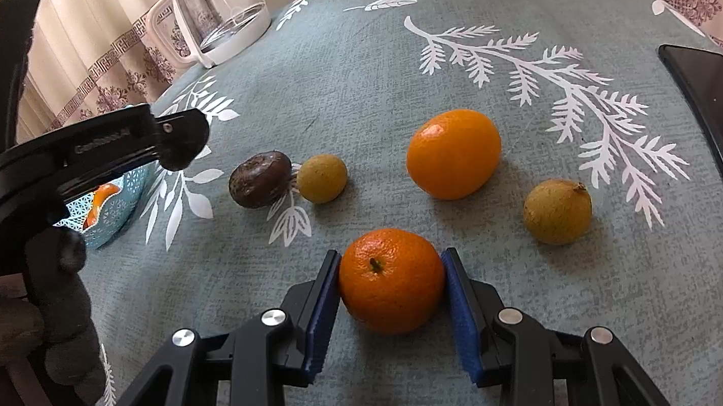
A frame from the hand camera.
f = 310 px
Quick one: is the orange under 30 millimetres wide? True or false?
False.

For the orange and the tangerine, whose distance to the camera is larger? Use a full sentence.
Ranking the orange and the tangerine by depth, the farther comes out as the orange.

